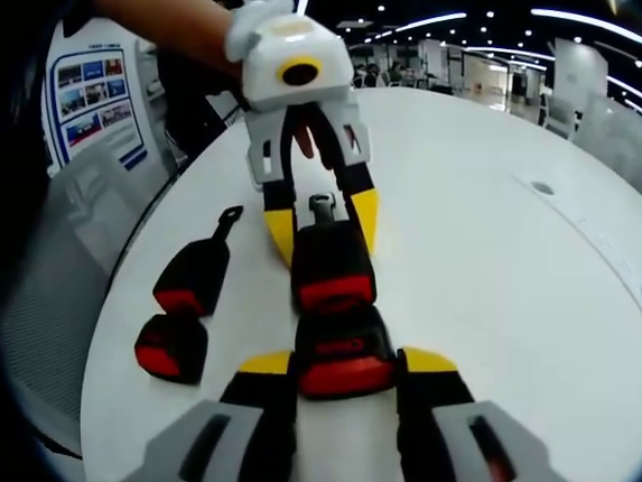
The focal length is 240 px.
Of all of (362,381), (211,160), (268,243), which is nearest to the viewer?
(362,381)

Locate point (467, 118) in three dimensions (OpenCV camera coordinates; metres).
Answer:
(0.429, -0.374, 0.536)

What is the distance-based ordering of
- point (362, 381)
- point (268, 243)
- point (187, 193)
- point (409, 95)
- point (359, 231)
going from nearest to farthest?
point (362, 381)
point (359, 231)
point (268, 243)
point (187, 193)
point (409, 95)

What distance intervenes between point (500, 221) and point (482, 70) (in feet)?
20.748

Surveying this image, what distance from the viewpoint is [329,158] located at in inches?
7.16

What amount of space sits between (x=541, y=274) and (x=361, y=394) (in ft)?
0.568

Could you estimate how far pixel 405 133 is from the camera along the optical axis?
0.420 m

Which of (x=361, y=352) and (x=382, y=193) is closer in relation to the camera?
(x=361, y=352)

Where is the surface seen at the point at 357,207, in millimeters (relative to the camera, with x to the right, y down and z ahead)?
(27, -24, 170)

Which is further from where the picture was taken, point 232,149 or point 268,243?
point 232,149

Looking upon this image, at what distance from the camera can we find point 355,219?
0.173 m

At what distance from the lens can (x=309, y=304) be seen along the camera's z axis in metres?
0.135

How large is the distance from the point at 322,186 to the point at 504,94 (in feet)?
20.669

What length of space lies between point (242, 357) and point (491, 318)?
164 millimetres

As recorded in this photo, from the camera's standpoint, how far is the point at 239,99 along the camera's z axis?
118.4cm

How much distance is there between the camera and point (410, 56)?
4.198 metres

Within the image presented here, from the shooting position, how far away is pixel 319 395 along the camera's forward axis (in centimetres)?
9.7

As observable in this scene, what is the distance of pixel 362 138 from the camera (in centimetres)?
16.2

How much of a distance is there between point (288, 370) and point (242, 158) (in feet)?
1.453

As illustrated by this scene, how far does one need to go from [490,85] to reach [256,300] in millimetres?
6402

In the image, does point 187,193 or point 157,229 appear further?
point 187,193

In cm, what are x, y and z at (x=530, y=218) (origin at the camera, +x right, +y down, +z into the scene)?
(22.7, -2.7, 18.2)

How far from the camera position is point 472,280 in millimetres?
145
